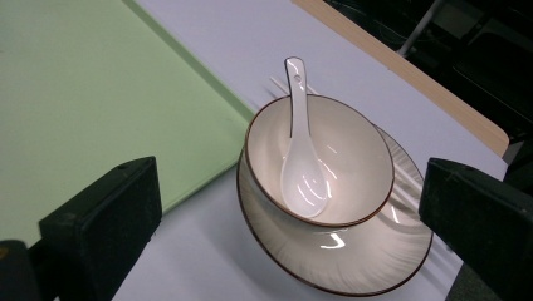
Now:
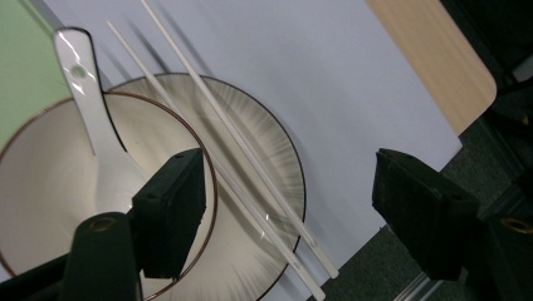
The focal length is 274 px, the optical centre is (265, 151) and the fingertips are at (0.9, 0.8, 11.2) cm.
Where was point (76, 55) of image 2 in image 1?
[296, 69]
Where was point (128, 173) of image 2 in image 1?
[305, 152]
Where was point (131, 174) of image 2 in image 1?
[306, 153]
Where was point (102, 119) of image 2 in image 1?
[304, 109]
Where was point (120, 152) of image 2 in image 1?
[306, 134]
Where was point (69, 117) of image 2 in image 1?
[283, 108]
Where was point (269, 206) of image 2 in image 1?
[395, 200]
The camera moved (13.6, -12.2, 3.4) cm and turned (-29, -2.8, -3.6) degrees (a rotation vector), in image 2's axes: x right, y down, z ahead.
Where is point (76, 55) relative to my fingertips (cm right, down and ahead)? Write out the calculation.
Match in image 1: (296, 69)
Lens distortion: small
Without the rotation = (296, 69) rotated by (29, 2.8, 3.6) degrees = (337, -127)
Shift in x = 337 - 76 = 261 px
Pixels from centre = 337 - 265 = 72 px
Depth = (focal length * move right - pixels from centre * move ahead) / shift = (274 * 13.6 - 72 * 3.4) / 261 = (3726.4 - 244.8) / 261 = 3481.6 / 261 = 13.3 cm
Right of the camera = (x - centre x) * depth / focal length = (76 - 265) * 13.3 / 274 = -9.2 cm
Down from the camera = (y - centre y) * depth / focal length = (55 - 151) * 13.3 / 274 = -4.7 cm
From the fingertips = (right, down, depth) - fingertips = (-9.2, -4.7, 13.3) - (0.9, 0.8, 11.2) = (-10.1, -5.5, 2.1) cm
Would closing now pinch that exact spot? no
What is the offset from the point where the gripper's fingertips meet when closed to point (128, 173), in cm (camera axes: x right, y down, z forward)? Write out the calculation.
Match in image 1: (305, 152)
Lens distortion: small
Without the rotation = (305, 152) rotated by (29, 2.8, 3.6) degrees = (330, 3)
Shift in x = 330 - 128 = 202 px
Pixels from centre = 330 - 265 = 65 px
Depth = (focal length * move right - pixels from centre * move ahead) / shift = (274 * 13.6 - 65 * 3.4) / 202 = (3726.4 - 221) / 202 = 3505.4 / 202 = 17.4 cm
Right of the camera = (x - centre x) * depth / focal length = (128 - 265) * 17.4 / 274 = -8.7 cm
Down from the camera = (y - centre y) * depth / focal length = (173 - 151) * 17.4 / 274 = 1.4 cm
From the fingertips = (right, down, depth) - fingertips = (-8.7, 1.4, 17.4) - (0.9, 0.8, 11.2) = (-9.6, 0.6, 6.2) cm
Would closing now pinch that exact spot? no
